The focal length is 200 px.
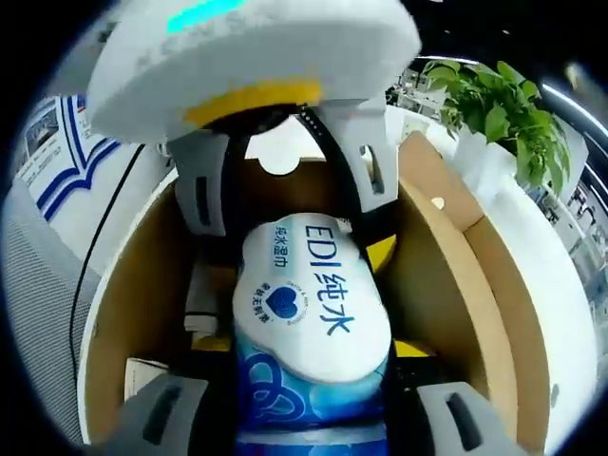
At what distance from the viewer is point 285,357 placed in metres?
0.069

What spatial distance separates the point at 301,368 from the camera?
66mm

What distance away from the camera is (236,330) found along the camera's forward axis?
0.080 meters

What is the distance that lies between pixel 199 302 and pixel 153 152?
5.681 ft

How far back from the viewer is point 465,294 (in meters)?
0.065

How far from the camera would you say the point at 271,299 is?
3.35 inches

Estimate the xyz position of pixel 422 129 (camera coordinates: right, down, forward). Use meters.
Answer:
(0.272, -0.285, 0.386)

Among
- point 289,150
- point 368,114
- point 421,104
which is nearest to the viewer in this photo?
point 368,114

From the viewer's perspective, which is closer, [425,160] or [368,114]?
[368,114]

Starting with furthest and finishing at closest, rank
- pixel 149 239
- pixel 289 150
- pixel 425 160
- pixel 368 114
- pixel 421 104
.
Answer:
pixel 421 104 → pixel 289 150 → pixel 425 160 → pixel 149 239 → pixel 368 114

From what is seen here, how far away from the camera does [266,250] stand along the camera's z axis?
10.6 centimetres

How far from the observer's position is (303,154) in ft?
1.107

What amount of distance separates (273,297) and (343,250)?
0.049 m

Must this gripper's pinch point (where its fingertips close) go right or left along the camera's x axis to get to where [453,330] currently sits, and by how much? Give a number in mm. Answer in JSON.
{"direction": "right", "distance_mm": 46}

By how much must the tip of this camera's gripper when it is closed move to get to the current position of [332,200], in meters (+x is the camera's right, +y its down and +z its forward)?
(0.003, -0.088, 0.023)

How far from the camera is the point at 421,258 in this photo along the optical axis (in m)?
0.090

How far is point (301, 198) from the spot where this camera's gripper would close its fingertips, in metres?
0.093

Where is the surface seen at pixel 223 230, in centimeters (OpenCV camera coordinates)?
(-4.6, -0.7, 9.7)

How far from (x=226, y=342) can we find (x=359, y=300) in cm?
6.7

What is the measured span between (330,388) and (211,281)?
0.096 meters

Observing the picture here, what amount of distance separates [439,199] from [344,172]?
0.125 metres

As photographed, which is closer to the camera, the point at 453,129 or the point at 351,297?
the point at 351,297

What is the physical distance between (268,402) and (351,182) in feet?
0.343

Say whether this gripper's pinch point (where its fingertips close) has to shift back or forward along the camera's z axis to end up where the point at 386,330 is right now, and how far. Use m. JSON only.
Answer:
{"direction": "back", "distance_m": 0.046}

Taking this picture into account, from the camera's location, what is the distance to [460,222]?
0.181m

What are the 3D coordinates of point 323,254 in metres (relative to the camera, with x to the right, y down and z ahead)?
(0.006, 0.006, 0.108)
